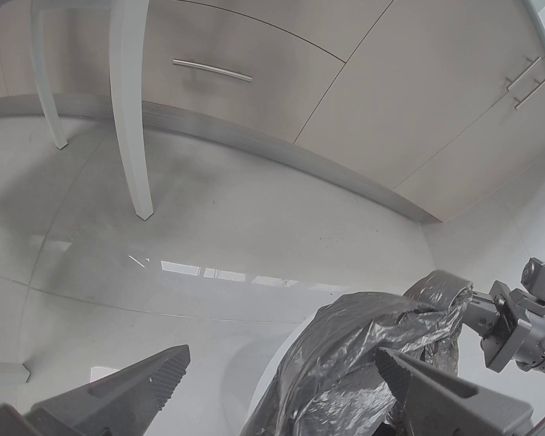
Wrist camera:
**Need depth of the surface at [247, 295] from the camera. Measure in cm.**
36.1 cm or so.

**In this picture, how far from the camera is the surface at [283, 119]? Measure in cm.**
Looks like 45.2 cm.

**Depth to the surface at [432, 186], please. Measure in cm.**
It's about 59.0 cm away.

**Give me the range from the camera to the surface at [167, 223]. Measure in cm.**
Roughly 37.8 cm.

